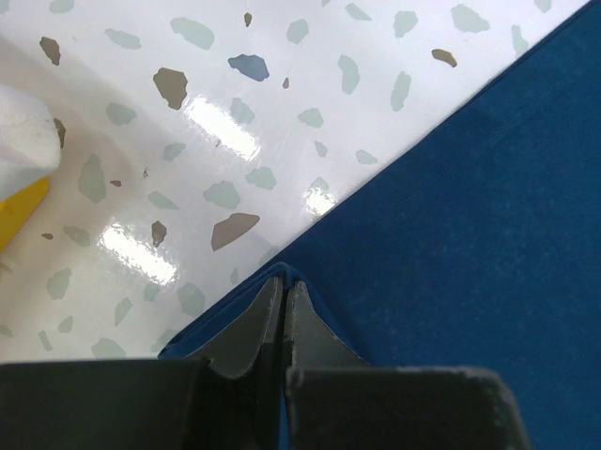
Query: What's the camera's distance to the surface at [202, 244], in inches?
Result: 7.1 in.
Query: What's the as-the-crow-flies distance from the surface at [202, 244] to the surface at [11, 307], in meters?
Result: Around 0.098 m.
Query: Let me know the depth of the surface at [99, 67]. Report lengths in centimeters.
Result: Roughly 17.0 cm from the viewpoint.
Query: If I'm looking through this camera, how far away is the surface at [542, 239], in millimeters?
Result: Estimated at 193 mm.
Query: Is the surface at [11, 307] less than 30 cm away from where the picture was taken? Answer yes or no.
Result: Yes
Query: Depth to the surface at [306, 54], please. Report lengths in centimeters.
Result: Roughly 17.6 cm from the viewpoint.
